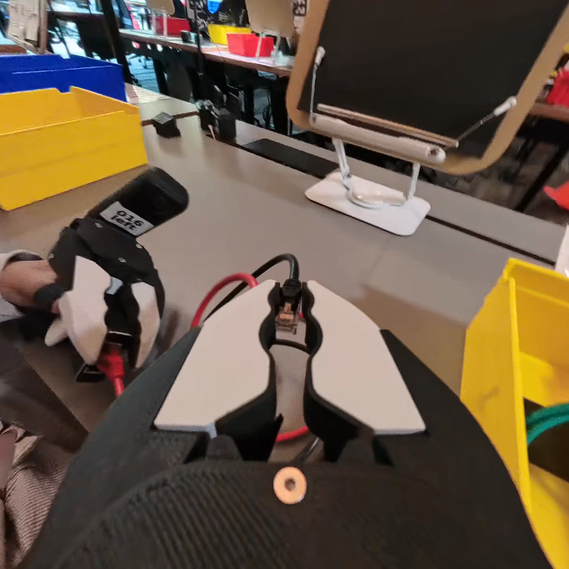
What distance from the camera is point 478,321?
297 mm

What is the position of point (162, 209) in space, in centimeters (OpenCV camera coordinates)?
(-11.7, -7.1, 26.7)

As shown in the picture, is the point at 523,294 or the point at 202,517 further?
the point at 523,294

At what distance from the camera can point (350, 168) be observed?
67.9 centimetres

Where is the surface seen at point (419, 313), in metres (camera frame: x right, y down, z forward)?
(0.177, 0.039, 0.347)

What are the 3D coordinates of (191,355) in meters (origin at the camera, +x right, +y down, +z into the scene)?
(-0.029, 0.022, 0.083)

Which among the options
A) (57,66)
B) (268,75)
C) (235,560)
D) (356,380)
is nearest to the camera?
(235,560)

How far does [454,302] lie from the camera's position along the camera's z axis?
365mm

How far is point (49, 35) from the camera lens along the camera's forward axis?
3227 millimetres

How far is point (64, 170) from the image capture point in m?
0.480

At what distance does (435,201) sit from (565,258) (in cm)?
24.5

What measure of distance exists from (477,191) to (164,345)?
294.9 centimetres

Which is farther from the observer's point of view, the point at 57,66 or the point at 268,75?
the point at 268,75

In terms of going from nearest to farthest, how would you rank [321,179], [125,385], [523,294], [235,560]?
[235,560] → [125,385] → [523,294] → [321,179]

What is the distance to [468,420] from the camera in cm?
6.4

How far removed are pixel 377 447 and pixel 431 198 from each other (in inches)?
25.75

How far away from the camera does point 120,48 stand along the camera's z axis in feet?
4.476

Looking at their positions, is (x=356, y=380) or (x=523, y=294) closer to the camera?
(x=356, y=380)

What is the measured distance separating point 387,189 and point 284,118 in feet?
7.363

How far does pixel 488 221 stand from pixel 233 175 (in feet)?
1.742

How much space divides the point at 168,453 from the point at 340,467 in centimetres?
3.7

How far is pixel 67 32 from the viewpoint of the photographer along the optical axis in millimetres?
3503

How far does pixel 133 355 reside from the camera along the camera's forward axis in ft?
0.714
